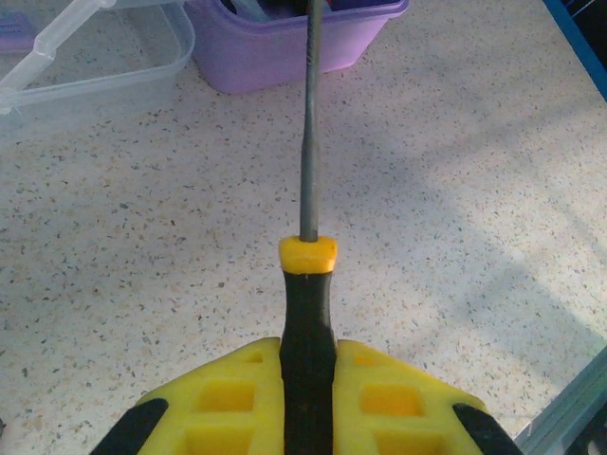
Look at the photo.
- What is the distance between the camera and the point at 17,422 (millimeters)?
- 172 mm
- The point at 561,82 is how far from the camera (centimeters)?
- 44.8 cm
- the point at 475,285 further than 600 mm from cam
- Nope
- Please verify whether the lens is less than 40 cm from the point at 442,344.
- Yep
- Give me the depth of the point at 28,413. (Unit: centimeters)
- 17.4 cm
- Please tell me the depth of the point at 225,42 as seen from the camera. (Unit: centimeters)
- 21.4 cm
